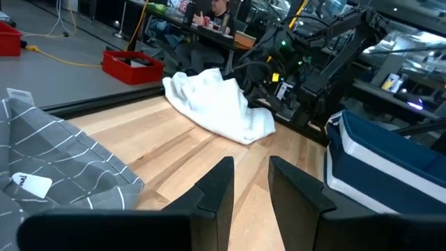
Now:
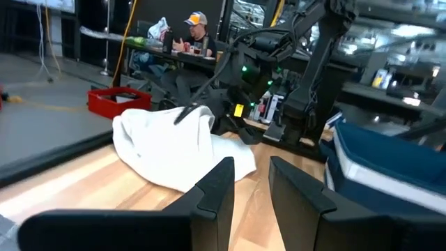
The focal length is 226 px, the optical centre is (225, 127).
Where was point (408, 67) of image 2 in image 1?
[423, 74]
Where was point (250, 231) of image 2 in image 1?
[262, 182]
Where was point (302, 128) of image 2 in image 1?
[311, 112]
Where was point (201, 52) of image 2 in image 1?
[220, 29]
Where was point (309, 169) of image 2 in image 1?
[312, 149]
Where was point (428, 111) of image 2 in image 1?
[428, 117]
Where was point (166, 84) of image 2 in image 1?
[180, 56]
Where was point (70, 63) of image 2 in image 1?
[84, 19]
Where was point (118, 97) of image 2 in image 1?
[132, 62]
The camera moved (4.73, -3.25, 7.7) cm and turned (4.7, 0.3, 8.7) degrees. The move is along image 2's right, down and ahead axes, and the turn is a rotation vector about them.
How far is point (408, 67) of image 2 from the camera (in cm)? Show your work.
Same point in image 1: (423, 74)
Lens distortion: small
Without the rotation = (423, 74) rotated by (-4.7, -0.3, -8.7) degrees = (408, 65)
Disparity in y = 65 - 67 = -2 px, too small to triangulate
Depth ≈ 286.1 cm
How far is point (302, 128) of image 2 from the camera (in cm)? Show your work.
Same point in image 1: (311, 112)
Lens distortion: small
Without the rotation = (311, 112) rotated by (-4.7, -0.3, -8.7) degrees = (307, 118)
Disparity in y = 118 - 128 = -10 px
Pixels from centre = 118 - 127 = -9 px
Depth = (focal length * move down - pixels from centre * move ahead) / disparity = (226 * (-3.25) - (-9) * 7.7) / (-10) = (-734.5 - (-69.3)) / (-10) = -665.2 / (-10) = 66.5 cm
